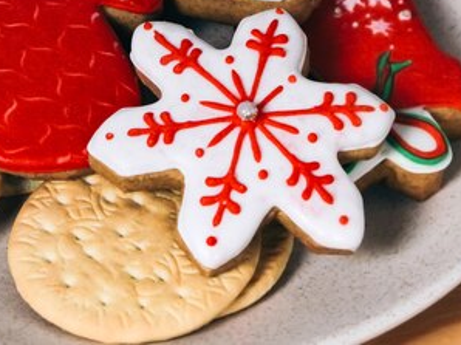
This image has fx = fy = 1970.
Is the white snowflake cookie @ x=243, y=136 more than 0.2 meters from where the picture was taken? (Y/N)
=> Y
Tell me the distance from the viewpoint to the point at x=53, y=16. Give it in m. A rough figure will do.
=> 0.53 meters
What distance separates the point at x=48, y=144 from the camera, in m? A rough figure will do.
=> 0.51 meters
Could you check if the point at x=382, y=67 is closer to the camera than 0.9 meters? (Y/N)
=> Y
